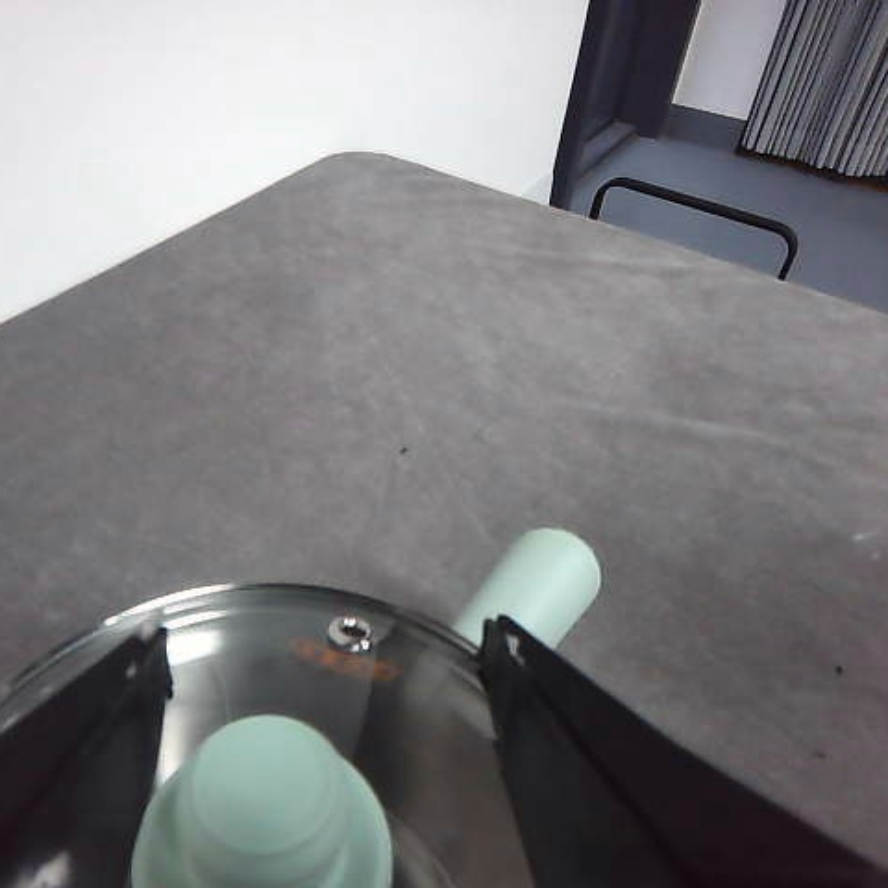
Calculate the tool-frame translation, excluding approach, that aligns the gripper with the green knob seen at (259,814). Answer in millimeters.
Move the gripper 13 mm to the left and 40 mm down.
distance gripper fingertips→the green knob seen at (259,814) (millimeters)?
Something like 43 mm.
